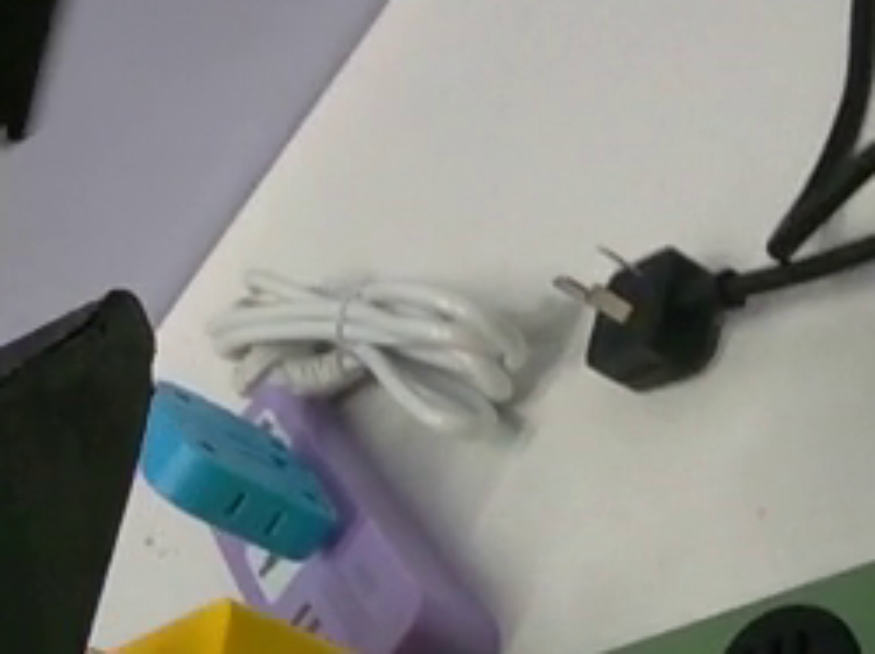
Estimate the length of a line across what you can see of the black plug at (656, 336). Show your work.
True size ≈ 3.5 cm
Edges: (632, 265), (671, 381)
Size in pixels = √((671 − 632)² + (381 − 265)²) = 122 px
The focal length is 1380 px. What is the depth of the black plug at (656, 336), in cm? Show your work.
Distance from the camera = focal length × true size ÷ size in pixels = 1380 × 3.5 ÷ 122 = 39.6 cm
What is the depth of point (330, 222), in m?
0.61
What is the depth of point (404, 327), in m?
0.42
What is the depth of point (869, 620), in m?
0.27
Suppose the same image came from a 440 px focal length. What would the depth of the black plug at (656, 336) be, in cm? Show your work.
Distance from the camera = focal length × true size ÷ size in pixels = 440 × 3.5 ÷ 122 = 12.6 cm
